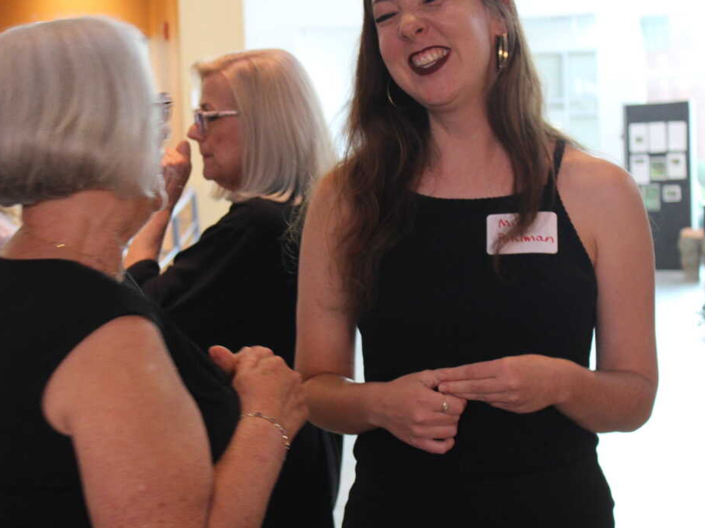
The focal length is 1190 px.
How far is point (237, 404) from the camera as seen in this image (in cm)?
150

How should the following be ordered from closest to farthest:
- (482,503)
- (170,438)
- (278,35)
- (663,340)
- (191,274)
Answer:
(170,438) < (482,503) < (191,274) < (663,340) < (278,35)

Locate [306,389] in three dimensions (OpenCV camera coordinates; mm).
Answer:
(-63, 173, 1638)

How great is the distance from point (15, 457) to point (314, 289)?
63 cm

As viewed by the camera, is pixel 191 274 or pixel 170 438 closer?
pixel 170 438

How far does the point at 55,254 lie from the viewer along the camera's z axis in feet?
4.63

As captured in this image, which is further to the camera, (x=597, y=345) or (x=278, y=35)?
(x=278, y=35)

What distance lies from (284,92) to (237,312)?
49 cm

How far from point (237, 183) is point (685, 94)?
20.2 metres

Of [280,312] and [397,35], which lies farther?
[280,312]

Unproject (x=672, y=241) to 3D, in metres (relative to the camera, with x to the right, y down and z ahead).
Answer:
(4.47, -0.32, 17.11)

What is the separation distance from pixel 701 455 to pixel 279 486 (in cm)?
441

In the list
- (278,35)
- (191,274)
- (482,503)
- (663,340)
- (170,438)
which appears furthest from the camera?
(278,35)

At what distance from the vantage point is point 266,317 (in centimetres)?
235

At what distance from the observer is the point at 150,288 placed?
230 centimetres

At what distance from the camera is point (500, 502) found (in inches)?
65.2

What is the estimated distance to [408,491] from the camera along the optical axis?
66.8 inches

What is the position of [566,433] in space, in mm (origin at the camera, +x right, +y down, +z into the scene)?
(300, 239, 1711)

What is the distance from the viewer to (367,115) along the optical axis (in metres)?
1.92

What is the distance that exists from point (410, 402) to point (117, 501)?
18.7 inches

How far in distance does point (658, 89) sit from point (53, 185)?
69.1ft

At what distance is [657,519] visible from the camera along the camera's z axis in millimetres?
5261

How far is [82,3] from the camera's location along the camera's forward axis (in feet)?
26.5
